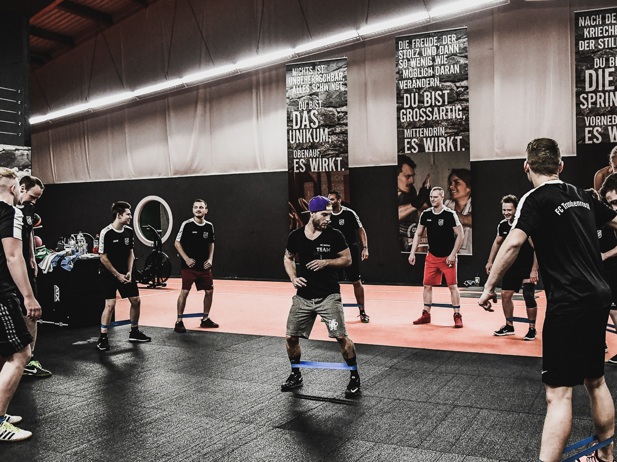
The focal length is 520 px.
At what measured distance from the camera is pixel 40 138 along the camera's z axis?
57.6ft

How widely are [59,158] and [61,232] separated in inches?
95.9

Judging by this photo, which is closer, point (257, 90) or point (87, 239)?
point (257, 90)

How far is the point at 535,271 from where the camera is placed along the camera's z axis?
5767mm

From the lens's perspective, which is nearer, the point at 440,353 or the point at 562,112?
the point at 440,353

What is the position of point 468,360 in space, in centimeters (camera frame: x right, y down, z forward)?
(162, 131, 522)

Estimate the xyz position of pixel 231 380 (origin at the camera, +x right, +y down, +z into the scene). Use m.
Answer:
(-0.70, 1.37, 4.74)

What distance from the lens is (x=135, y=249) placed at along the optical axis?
1461 centimetres

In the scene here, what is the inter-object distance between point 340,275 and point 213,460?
26.8 ft

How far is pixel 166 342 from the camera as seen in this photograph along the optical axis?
6.42 m

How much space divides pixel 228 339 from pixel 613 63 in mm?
8473

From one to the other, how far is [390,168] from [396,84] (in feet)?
6.01

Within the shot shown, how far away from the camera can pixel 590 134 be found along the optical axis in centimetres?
960

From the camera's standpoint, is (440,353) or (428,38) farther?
(428,38)

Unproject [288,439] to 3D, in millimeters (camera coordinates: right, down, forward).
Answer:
(-130, 1352, 3337)

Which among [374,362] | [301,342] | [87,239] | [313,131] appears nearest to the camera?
[374,362]

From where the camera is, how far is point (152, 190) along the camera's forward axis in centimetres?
1482

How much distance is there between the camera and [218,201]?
13.8 m

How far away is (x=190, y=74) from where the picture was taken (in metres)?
12.8

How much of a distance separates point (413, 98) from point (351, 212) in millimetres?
4477

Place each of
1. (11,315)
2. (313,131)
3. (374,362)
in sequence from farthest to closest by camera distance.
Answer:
(313,131) > (374,362) > (11,315)

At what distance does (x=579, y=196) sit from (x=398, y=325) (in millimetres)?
4890

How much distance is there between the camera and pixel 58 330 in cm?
726
